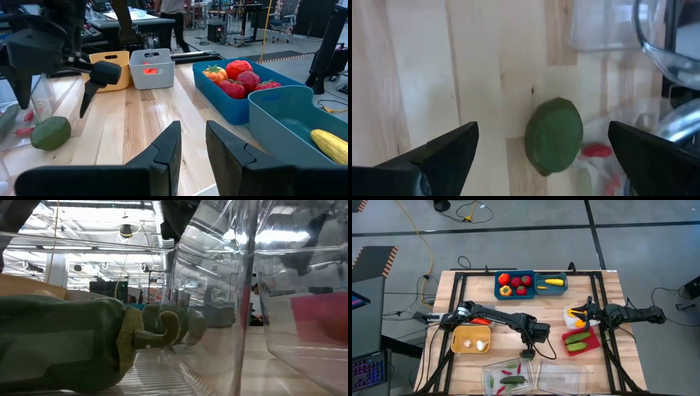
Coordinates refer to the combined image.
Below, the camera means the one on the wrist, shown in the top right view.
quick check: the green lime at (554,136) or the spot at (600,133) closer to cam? The green lime at (554,136)
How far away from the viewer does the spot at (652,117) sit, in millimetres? Approximately 254 mm
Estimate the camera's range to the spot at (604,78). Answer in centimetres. Approximately 22 cm
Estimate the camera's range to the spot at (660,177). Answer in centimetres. Approximately 7 cm
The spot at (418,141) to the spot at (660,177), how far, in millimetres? Approximately 180 mm
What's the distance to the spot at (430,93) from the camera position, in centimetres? Approximately 16 cm
